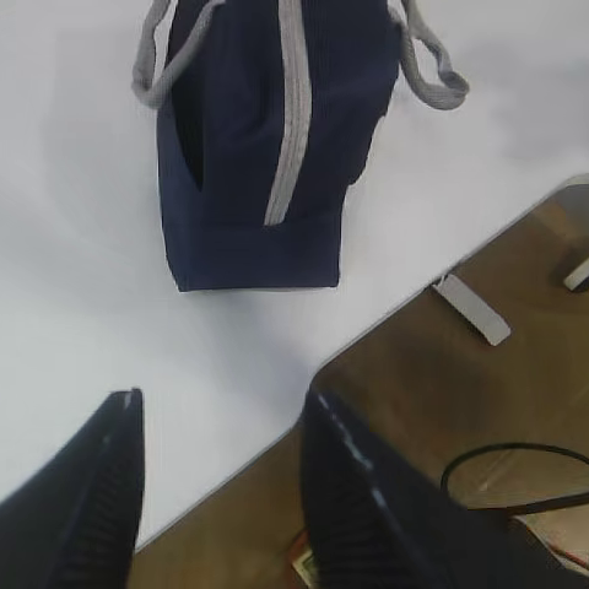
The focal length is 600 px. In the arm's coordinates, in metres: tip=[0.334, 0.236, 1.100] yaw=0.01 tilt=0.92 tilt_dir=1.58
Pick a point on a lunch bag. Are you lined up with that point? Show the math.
Lunch bag: at (249, 161)
Going straight down, the gripper lands at: (212, 586)
Error right in the picture: about 0.018 m
Error up in the picture: about 0.214 m
Picture right, in the arm's axes = (cos(yaw), sin(yaw)) = (cos(0.01), sin(0.01)) = (1.000, 0.010)
Picture up, in the arm's axes = (-sin(yaw), cos(yaw)) = (-0.010, 1.000)
Move = error right * picture right + error up * picture up = 0.018 * (1.000, 0.010) + 0.214 * (-0.010, 1.000) = (0.016, 0.214) m
Goal = tip + move = (0.334, 0.236) + (0.016, 0.214) = (0.350, 0.450) m
Length of the move = sqrt(0.016^2 + 0.214^2) = 0.215 m
Lined up (within 0.02 m)? 0.215 >= 0.02, so no
